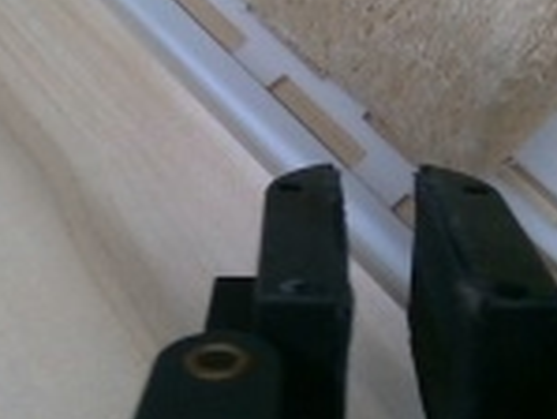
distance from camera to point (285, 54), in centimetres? 15.1 centimetres.
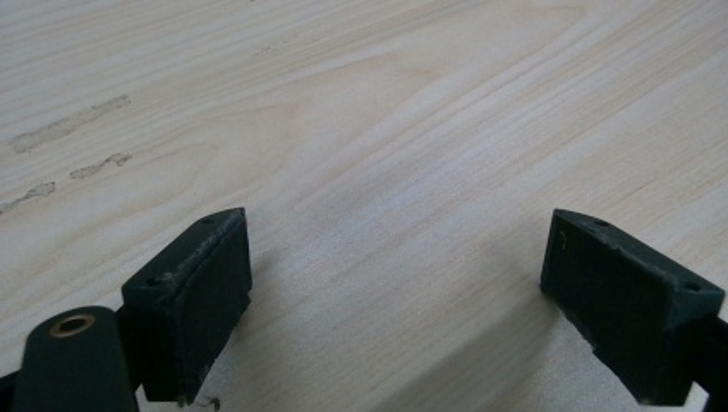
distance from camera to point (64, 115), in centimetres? 13.5 centimetres.
